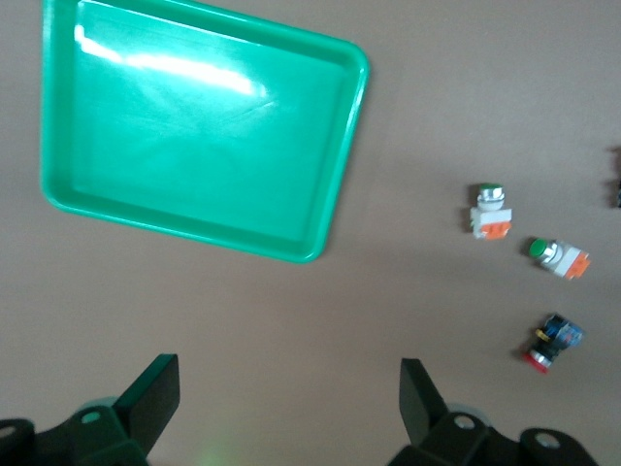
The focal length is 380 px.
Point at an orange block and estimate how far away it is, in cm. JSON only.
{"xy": [580, 262], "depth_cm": 46.4}
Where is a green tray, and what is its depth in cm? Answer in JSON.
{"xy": [199, 121], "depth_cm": 43.4}
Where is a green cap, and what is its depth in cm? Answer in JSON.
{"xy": [539, 245], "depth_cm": 47.0}
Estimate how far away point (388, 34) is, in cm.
40.7
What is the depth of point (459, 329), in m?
0.525
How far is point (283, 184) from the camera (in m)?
0.457
